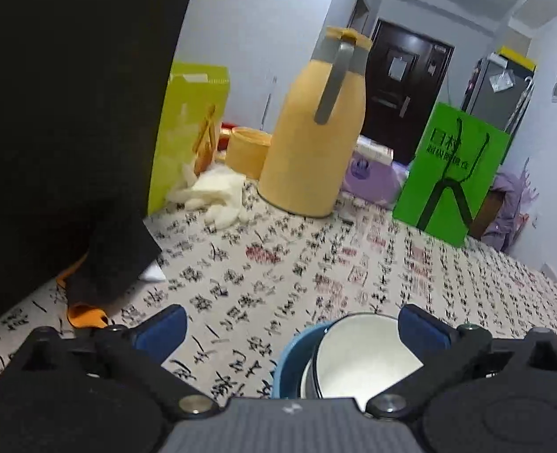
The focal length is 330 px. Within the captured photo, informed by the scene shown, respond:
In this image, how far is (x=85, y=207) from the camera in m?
0.29

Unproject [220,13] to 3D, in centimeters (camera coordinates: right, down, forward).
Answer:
(-60.0, -208.7, 275.1)

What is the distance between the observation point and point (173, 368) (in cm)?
24.2

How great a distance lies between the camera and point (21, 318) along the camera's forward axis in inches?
8.61

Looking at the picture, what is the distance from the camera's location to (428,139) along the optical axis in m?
0.63

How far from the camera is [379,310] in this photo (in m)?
0.39

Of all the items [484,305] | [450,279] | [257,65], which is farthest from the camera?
[257,65]

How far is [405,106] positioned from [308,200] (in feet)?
15.41

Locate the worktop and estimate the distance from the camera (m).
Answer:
[383,268], 0.493 m

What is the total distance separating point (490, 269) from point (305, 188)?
45.7 cm

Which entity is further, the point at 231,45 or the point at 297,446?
the point at 231,45

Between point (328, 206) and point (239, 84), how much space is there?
273.2cm

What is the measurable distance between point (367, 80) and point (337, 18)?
1980 millimetres

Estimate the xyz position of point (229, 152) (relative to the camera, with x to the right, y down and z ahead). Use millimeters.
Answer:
(-99, -149, 654)

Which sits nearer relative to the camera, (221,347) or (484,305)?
(221,347)

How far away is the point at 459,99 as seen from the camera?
4102mm

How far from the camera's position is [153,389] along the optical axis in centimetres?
6.5

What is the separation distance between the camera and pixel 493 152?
1.902 feet
